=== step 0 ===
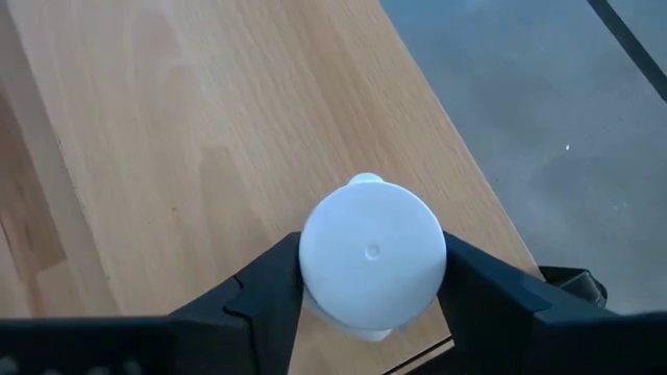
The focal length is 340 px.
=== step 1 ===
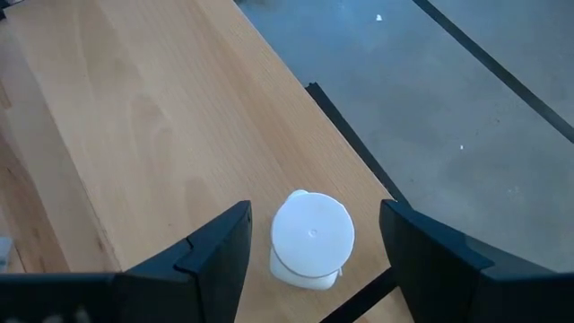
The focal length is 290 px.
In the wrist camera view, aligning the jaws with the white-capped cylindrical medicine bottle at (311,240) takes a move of 0.2 cm to the left and 2.6 cm down.
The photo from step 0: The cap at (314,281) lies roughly 2.9 cm from the fingertips.
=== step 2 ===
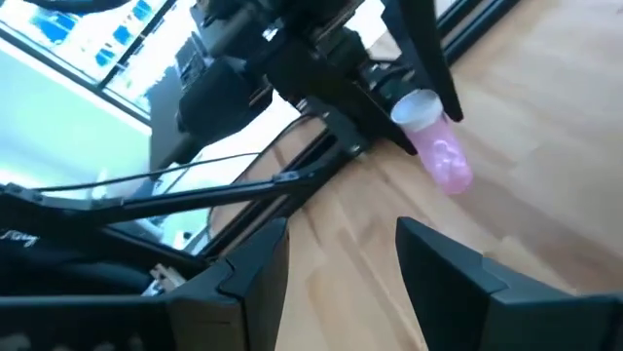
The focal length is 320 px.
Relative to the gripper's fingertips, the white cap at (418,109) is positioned 4.5 cm to the right, 2.9 cm up and 8.1 cm forward.
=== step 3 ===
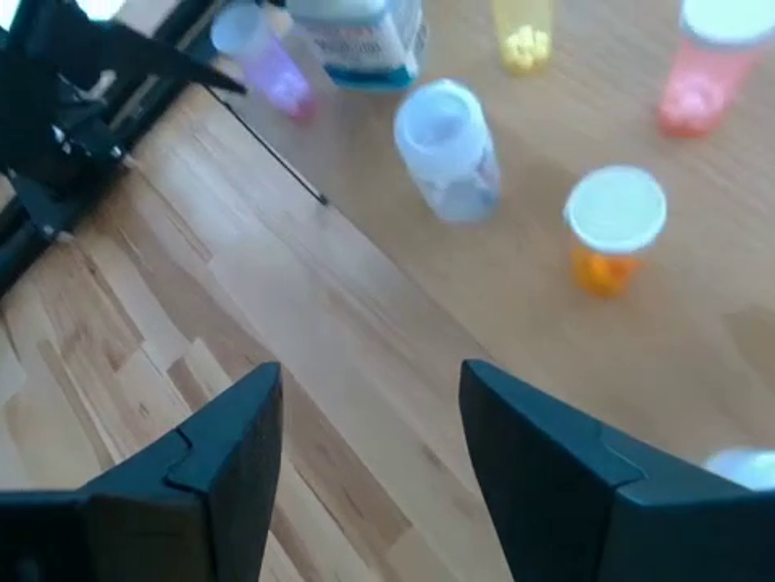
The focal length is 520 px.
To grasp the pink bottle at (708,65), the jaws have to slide right.
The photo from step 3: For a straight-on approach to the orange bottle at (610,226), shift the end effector 7.3 cm to the right and 1.9 cm up.
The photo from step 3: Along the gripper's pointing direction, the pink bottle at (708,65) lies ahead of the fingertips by 9.1 cm.
